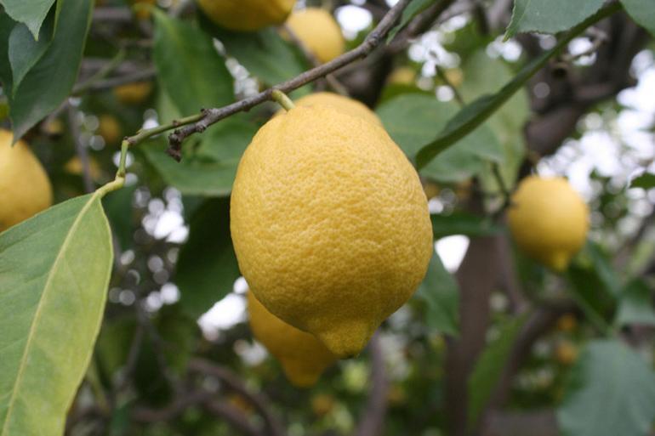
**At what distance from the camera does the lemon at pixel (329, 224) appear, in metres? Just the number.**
0.334

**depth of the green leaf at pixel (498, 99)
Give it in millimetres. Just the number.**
389

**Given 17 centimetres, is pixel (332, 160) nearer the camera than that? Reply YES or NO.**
NO

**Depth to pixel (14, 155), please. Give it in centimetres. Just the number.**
43.8

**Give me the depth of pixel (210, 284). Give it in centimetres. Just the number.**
46.0

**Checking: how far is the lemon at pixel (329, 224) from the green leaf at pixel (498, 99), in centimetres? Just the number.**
9.8

